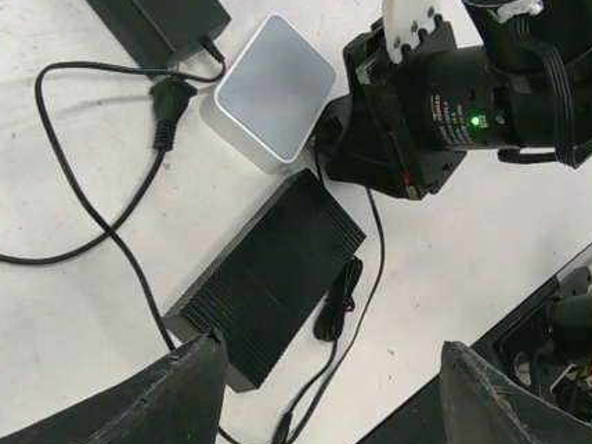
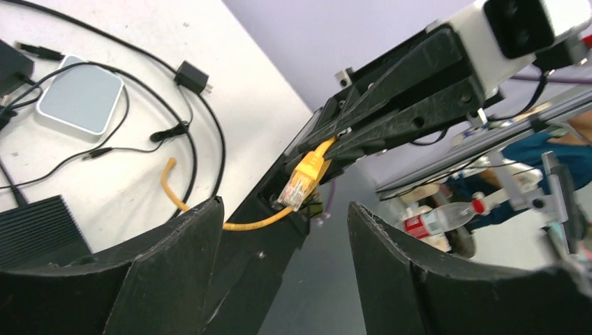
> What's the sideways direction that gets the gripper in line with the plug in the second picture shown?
Left.
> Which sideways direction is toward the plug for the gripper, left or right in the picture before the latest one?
Left.
